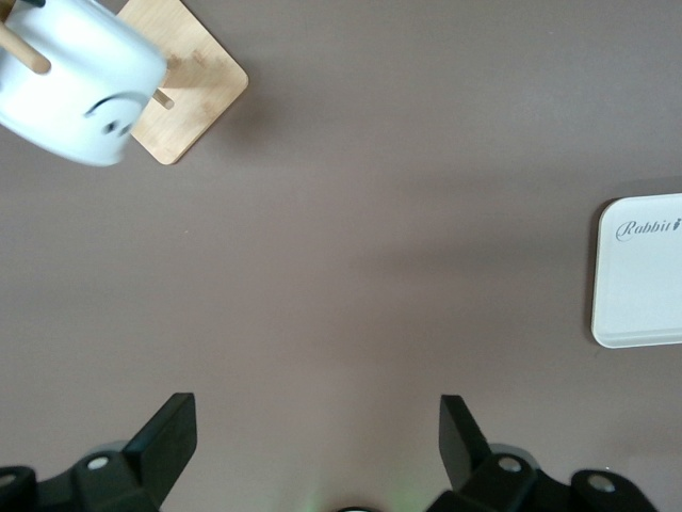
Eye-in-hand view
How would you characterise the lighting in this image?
The lighting is soft, with faint shadows and mild reflections on the surface.

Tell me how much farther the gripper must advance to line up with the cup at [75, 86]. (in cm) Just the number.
10.2

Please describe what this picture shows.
Two black gripper fingers extend over a plain grey-brown surface, with a white container beside a wooden piece at the upper left and a white, rounded-corner item bearing script lettering at the right.

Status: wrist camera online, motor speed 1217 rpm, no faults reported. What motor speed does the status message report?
The reported motor speed is 1217 rpm.

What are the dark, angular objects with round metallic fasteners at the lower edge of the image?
Robot gripper fingers

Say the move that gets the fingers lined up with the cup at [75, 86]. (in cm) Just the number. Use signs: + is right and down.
-15.6, -16.1

